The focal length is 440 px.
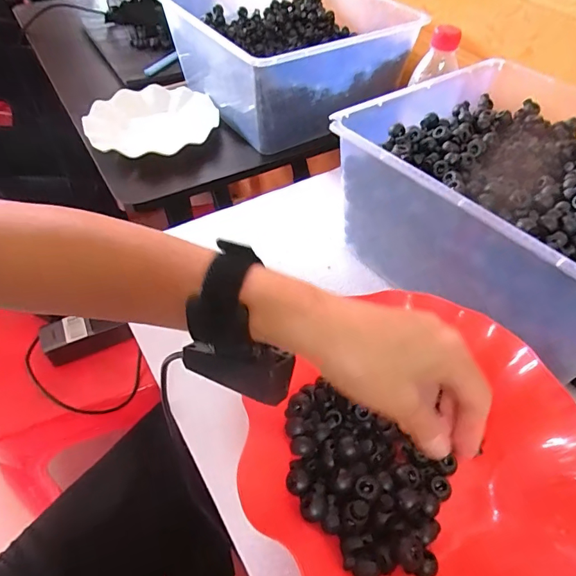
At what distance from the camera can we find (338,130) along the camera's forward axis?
382 mm

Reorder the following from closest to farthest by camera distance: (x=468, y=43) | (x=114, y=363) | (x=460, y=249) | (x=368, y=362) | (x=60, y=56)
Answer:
(x=368, y=362) < (x=460, y=249) < (x=468, y=43) < (x=114, y=363) < (x=60, y=56)

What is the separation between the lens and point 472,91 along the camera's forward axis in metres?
0.511

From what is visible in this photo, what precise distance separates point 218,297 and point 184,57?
619 millimetres

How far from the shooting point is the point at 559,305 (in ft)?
1.059

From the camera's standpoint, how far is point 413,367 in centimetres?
24.1

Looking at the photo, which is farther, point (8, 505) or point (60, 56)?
point (8, 505)

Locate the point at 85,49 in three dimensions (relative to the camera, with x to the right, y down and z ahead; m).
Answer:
(-0.398, -0.470, 0.867)

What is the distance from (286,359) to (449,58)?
0.421 m

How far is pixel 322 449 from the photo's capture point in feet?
1.050

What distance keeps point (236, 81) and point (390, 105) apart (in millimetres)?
259

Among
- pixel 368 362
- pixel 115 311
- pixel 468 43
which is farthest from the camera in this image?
pixel 468 43

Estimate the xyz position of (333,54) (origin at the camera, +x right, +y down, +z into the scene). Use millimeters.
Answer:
(58, -296, 549)

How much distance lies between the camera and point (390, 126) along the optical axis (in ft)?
1.458

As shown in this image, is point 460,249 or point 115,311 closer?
point 115,311

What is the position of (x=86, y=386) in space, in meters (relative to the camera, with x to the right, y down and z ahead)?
(-0.306, 0.150, 0.693)

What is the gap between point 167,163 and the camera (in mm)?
597

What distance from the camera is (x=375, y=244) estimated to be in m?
0.440

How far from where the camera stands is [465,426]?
0.890 ft

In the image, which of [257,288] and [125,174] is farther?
[125,174]

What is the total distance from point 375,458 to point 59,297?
0.785 feet

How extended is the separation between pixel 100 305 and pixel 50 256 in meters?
0.042

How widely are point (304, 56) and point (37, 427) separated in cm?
63.2
